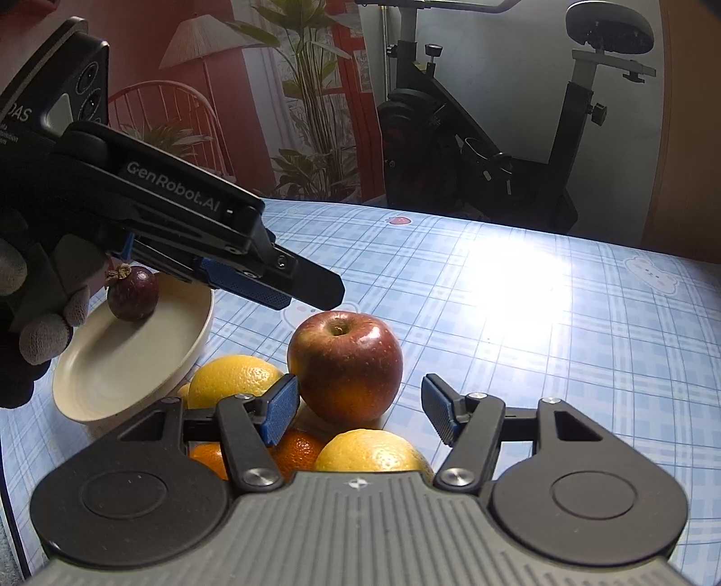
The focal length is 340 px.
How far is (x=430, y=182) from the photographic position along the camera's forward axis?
42.97 inches

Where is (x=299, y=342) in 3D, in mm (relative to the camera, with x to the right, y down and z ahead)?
(-29, 19, 164)

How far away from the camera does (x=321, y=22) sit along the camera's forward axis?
28.58 inches

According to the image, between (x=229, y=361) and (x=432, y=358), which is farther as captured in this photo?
(x=432, y=358)

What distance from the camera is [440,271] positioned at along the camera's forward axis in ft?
1.00

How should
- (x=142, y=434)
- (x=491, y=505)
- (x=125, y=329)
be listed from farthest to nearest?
1. (x=125, y=329)
2. (x=142, y=434)
3. (x=491, y=505)

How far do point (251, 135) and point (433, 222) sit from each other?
0.67 meters

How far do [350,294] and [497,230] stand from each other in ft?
0.61

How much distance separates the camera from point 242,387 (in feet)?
0.55

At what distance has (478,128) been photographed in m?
0.87

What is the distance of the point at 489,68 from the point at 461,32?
177mm

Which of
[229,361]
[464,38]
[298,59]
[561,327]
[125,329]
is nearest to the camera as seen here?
[229,361]

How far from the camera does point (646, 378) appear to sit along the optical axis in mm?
175

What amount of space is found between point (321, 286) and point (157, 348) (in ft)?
0.67

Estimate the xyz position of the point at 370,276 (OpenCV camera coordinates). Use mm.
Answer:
(10, -25, 310)

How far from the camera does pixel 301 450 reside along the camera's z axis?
0.16m

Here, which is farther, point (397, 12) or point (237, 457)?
point (397, 12)

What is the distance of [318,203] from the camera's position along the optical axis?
468 mm

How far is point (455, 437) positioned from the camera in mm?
92

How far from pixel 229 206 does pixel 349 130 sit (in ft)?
3.31

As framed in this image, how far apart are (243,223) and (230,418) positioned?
0.196 feet

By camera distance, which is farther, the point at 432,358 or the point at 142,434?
the point at 432,358

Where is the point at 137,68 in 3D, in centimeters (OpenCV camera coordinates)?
(-52.8, -56.1, 53.2)
